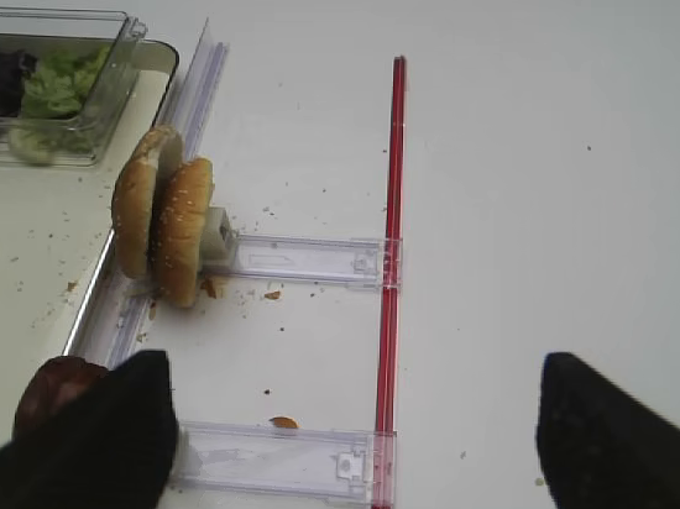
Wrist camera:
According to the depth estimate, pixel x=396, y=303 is 39.8 cm from the camera.
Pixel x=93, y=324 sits 38.9 cm from the camera.
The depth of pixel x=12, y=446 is 8.5 cm.
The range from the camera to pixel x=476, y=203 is 44.7 cm.
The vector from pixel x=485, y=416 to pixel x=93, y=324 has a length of 24.7 cm.
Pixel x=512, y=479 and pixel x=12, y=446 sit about 30.1 cm from each other.
